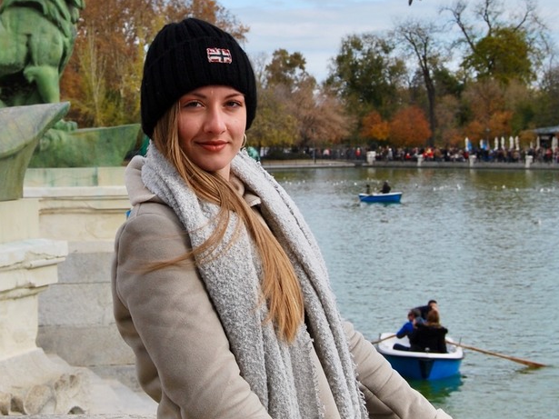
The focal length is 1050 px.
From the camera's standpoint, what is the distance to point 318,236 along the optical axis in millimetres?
31082

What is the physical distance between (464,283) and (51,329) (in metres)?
14.5

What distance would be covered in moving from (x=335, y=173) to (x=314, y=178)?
7853 millimetres

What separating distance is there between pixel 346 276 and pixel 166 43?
20.4m

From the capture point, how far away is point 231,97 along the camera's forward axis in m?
2.33

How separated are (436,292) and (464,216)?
1667cm

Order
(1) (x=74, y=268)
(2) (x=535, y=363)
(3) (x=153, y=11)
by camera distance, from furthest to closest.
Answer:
(3) (x=153, y=11) > (2) (x=535, y=363) > (1) (x=74, y=268)

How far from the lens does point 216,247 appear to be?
6.94 ft

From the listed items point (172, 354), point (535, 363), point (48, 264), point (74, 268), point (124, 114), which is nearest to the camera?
point (172, 354)

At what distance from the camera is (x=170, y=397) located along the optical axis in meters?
2.09

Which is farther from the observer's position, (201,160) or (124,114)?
(124,114)

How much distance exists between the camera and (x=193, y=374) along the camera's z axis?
6.68 feet

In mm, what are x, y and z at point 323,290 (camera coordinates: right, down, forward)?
(94, 174, 2261)

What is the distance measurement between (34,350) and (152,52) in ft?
8.67

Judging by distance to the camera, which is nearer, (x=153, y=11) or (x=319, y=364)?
(x=319, y=364)

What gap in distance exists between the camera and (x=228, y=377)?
2050 millimetres

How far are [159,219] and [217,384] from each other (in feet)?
1.18

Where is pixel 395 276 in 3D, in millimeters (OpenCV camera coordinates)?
(2490, 1441, 22603)

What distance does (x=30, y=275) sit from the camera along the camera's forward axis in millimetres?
4401

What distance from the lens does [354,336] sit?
2554mm

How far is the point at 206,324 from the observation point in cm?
207

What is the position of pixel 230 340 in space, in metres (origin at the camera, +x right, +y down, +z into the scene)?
(-0.10, 0.27, 2.12)

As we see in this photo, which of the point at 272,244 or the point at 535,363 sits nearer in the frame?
the point at 272,244
